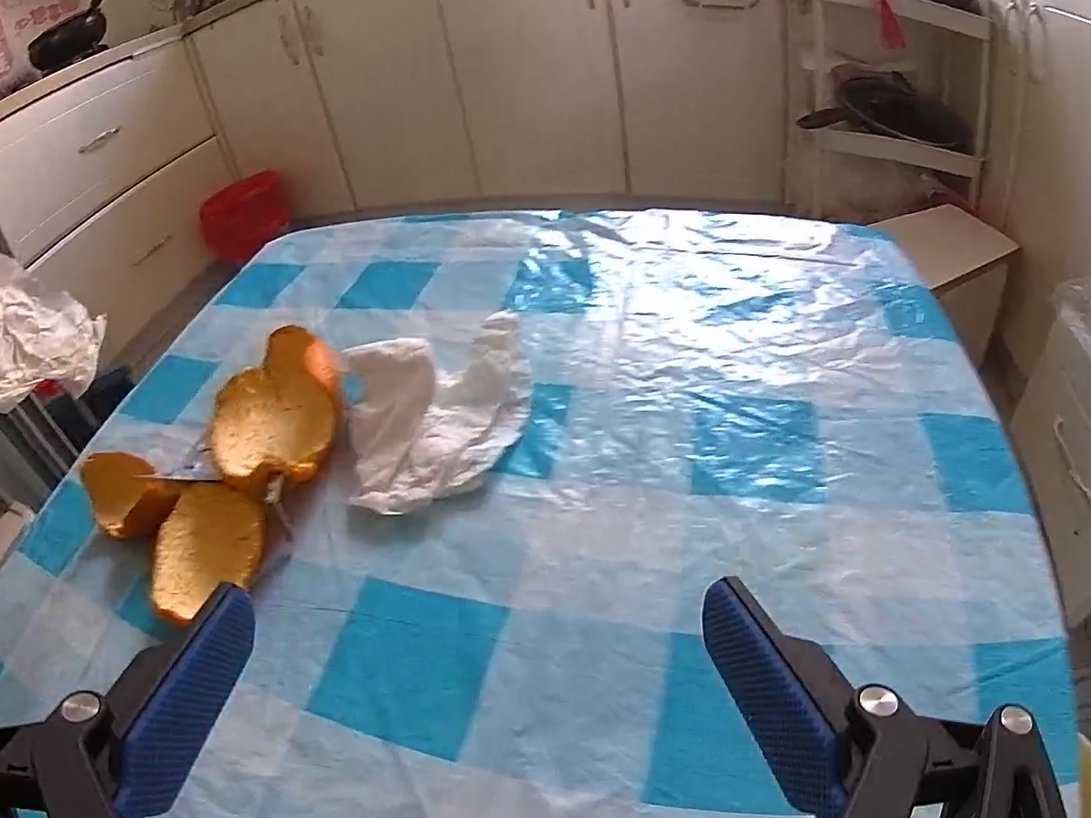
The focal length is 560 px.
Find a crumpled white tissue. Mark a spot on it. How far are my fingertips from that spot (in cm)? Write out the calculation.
Where the fingertips would meet: at (483, 588), depth ≈ 12.9 cm
Crumpled white tissue: at (442, 423), depth ≈ 24.0 cm
Ahead = object depth - fingertip depth = 24.0 - 12.9 = 11.1 cm
Right of the fingertips ≈ -1.7 cm
Down from the fingertips ≈ -4.1 cm
Total distance = √(ahead² + right² + down²) = √(11.1² + (-1.7)² + (-4.1)²) = 12.0 cm
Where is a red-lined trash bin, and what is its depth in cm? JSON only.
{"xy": [246, 213], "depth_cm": 129.2}
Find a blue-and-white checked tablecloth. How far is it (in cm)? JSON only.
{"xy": [570, 460], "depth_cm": 22.4}
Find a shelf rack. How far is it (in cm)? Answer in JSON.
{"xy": [894, 149], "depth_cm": 69.4}
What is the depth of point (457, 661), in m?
0.172
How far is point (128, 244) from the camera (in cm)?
114.4
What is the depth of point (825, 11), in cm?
60.9
